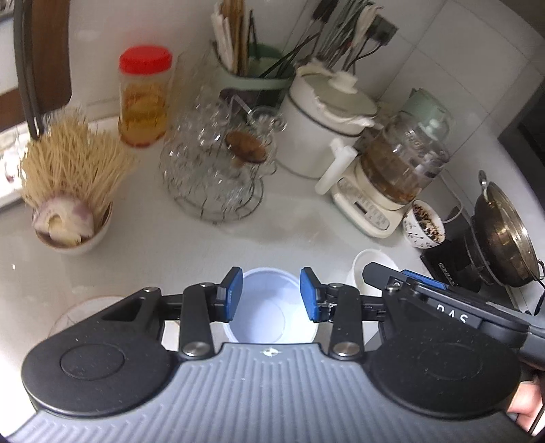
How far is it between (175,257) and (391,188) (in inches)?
16.56

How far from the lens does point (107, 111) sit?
408 mm

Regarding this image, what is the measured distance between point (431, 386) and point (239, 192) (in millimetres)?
325

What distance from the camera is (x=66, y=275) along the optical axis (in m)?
0.250

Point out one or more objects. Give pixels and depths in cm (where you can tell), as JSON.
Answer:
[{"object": "pale blue bowl", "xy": [269, 307], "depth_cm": 34.3}, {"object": "white tabletop", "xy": [290, 218], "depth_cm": 45.1}, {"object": "white bowl", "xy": [359, 278]}]

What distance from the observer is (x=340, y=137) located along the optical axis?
0.435m

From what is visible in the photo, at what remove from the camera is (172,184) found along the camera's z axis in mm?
393

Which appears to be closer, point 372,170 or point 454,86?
point 372,170

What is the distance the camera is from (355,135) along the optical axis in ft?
1.462

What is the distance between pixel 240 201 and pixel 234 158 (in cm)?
11.8

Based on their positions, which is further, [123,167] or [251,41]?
[251,41]

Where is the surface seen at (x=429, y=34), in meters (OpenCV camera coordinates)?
(0.641, -0.735, 0.693)

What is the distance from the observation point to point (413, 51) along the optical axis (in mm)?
787

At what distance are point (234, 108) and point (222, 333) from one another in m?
0.321

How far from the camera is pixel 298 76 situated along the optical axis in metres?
0.412

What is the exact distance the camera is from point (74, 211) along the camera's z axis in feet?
0.694

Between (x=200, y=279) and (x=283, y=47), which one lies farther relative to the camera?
(x=283, y=47)

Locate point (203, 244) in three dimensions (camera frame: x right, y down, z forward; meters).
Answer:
(-0.100, 0.043, 0.361)
